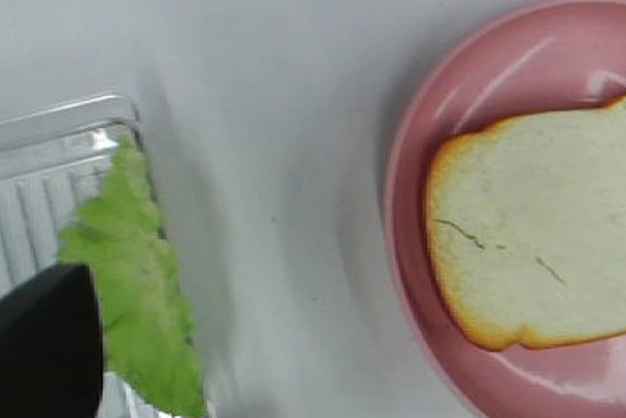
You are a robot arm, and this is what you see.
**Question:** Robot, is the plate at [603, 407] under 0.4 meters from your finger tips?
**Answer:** Yes.

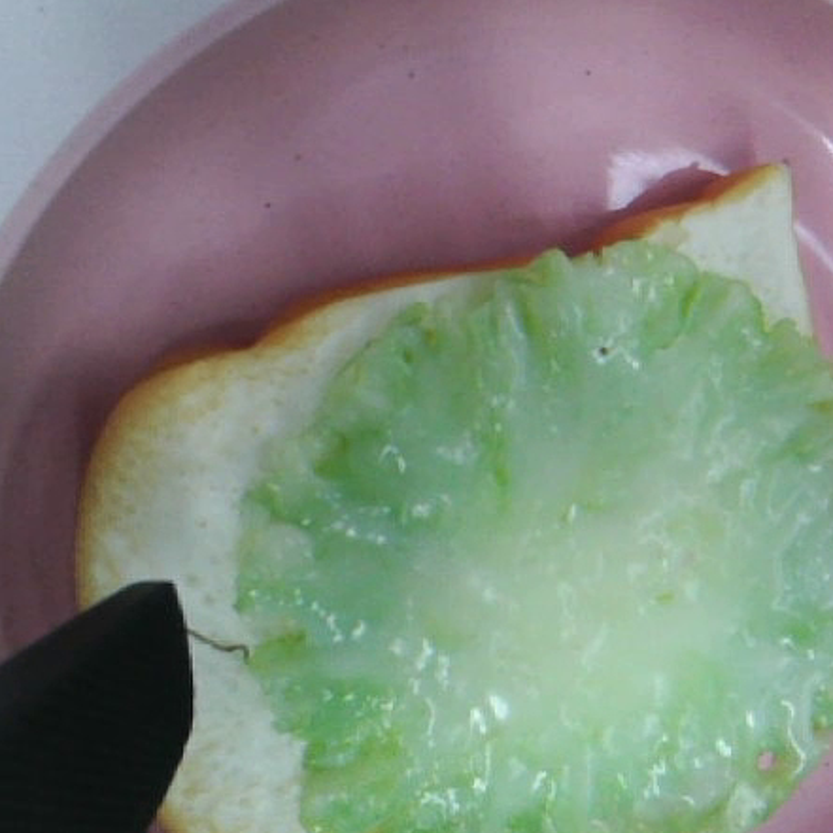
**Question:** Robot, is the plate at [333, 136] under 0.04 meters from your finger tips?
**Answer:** No.

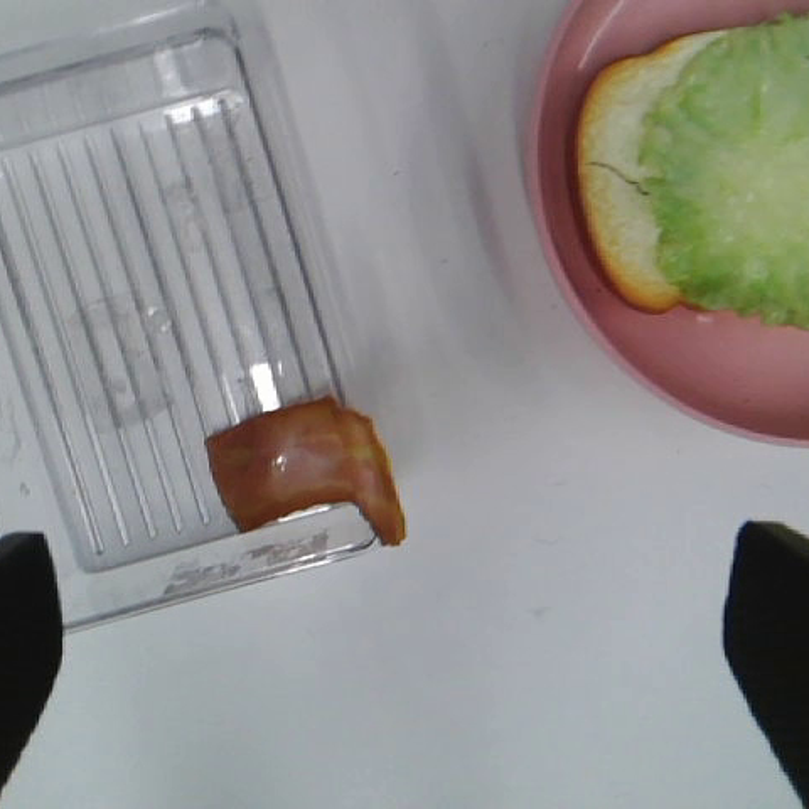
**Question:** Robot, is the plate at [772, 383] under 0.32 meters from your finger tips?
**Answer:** Yes.

